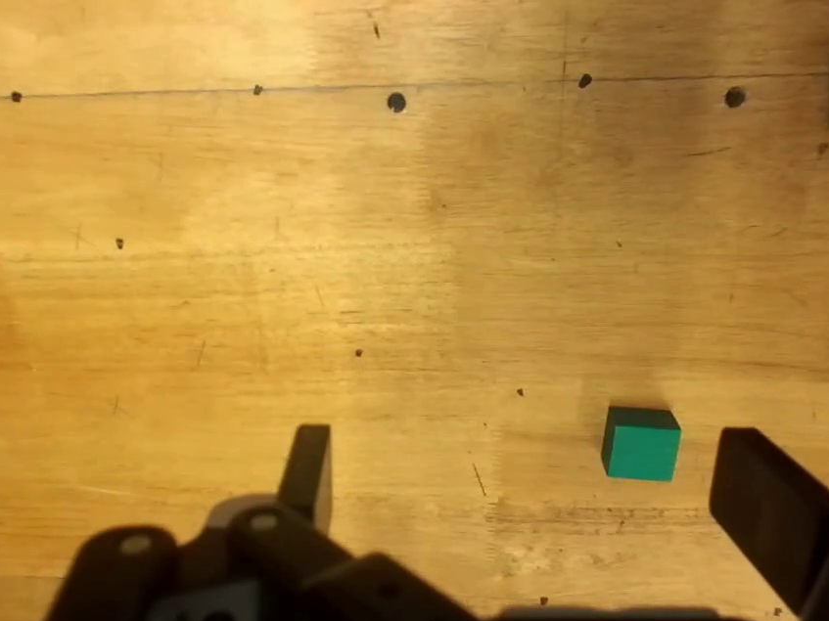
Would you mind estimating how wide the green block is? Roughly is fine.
4 cm
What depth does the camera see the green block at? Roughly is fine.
38 cm
